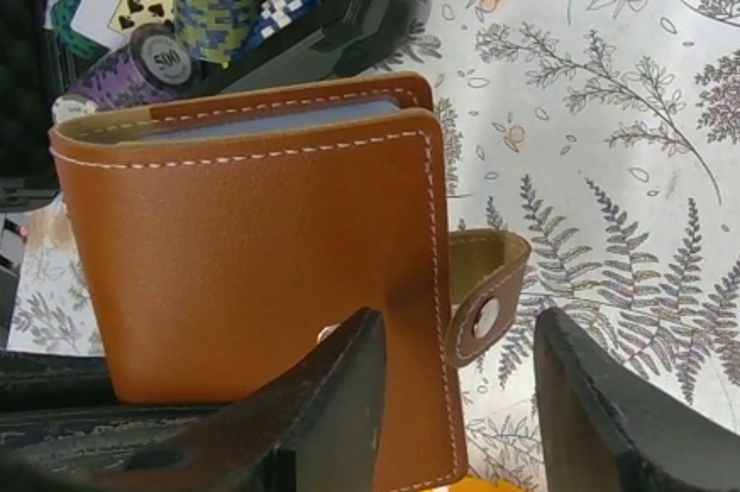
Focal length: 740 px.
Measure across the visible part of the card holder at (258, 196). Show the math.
True size: about 9.1 cm
Edges: (101, 326), (523, 265)
Size in pixels = sqrt((523 - 101)^2 + (326 - 265)^2) = 426 px
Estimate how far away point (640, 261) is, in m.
0.290
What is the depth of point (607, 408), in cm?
9.1
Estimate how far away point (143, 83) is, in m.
0.353
